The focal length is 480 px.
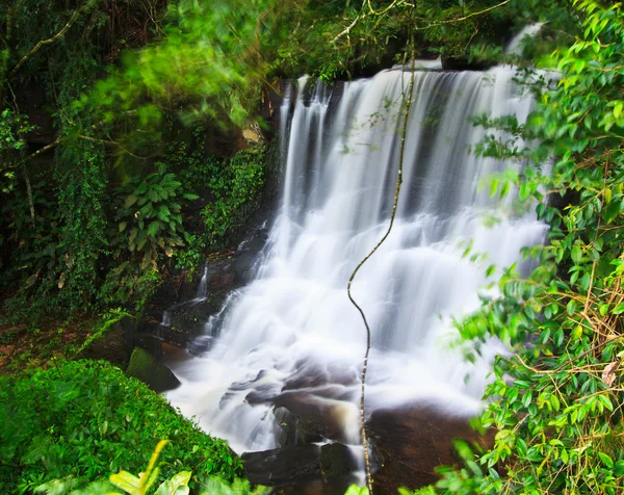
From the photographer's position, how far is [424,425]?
5.33 meters

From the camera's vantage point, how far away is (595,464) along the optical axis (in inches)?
87.0

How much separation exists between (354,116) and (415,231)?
8.17 feet

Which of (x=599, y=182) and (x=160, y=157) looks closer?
(x=599, y=182)

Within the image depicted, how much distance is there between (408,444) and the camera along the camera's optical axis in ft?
16.5

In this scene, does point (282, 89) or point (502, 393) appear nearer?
point (502, 393)

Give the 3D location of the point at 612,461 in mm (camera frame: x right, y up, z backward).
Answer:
(1325, -944, -2121)

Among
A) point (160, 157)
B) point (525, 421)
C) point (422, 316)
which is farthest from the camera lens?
point (160, 157)

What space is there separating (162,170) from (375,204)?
4157mm

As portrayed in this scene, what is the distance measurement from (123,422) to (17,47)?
7.16 m

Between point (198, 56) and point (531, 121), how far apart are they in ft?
9.08

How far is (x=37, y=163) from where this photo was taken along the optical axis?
31.3 ft

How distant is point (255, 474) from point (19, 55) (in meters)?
7.74

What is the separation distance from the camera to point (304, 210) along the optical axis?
30.8ft

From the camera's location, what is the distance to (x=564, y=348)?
100 inches

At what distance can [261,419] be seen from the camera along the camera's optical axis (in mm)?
5812

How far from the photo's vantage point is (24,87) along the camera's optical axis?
9133 millimetres

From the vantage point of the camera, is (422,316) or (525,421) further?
(422,316)

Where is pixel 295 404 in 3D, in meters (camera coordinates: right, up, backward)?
(-0.20, -1.92, -5.90)

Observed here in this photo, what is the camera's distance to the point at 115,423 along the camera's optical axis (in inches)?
144

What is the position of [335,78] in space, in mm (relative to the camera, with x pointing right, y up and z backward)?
(438, 3166, -9000)

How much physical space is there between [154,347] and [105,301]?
199 centimetres

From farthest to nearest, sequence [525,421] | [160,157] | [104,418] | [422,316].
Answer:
1. [160,157]
2. [422,316]
3. [104,418]
4. [525,421]
